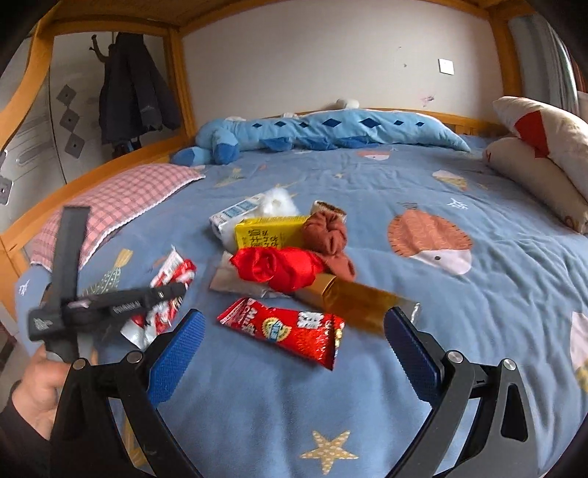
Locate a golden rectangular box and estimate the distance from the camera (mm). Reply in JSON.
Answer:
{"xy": [353, 300], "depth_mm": 188}

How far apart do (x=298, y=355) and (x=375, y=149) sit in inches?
34.46

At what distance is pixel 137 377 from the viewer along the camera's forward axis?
0.053 m

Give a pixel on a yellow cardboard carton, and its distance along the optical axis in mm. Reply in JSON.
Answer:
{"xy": [264, 232], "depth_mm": 278}

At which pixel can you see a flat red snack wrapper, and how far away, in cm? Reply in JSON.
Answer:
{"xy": [283, 333], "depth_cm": 17.1}

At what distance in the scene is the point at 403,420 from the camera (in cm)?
11.1

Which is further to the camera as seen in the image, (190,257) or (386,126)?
(386,126)

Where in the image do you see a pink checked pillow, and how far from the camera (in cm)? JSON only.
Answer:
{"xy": [121, 199], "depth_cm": 50.2}

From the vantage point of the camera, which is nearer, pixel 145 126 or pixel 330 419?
pixel 330 419

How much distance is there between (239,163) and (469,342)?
980 mm

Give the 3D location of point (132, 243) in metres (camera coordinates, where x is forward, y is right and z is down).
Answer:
(0.391, -0.339, -0.008)

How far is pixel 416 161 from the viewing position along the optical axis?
0.667m

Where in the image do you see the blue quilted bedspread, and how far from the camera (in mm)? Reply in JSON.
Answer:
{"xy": [367, 392], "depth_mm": 137}

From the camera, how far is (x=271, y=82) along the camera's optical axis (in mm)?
988

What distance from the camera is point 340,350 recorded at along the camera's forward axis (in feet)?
0.564

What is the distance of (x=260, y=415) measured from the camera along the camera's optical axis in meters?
0.134

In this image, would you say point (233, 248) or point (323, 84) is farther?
point (323, 84)

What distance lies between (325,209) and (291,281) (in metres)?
0.144

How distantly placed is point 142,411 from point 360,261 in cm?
26.1

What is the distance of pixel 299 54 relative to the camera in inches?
34.30

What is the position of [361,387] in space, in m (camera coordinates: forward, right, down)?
(0.142, 0.052, 0.106)

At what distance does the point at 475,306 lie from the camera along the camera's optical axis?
0.170 meters
